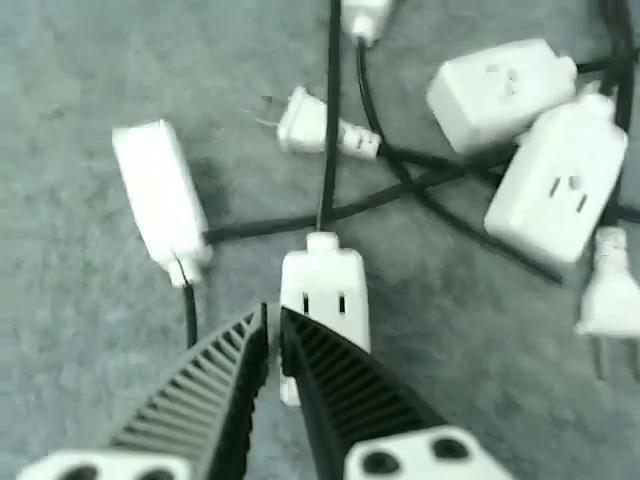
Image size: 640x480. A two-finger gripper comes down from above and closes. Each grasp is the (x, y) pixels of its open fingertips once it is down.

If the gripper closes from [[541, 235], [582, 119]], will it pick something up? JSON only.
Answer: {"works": false, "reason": "too_narrow"}

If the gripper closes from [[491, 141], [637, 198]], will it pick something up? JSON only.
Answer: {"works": true}

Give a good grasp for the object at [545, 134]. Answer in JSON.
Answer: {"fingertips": [[497, 131], [637, 196]]}

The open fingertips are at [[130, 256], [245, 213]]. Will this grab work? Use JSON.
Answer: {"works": true}

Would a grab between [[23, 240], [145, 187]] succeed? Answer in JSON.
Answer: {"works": false, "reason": "finger_hits_object"}

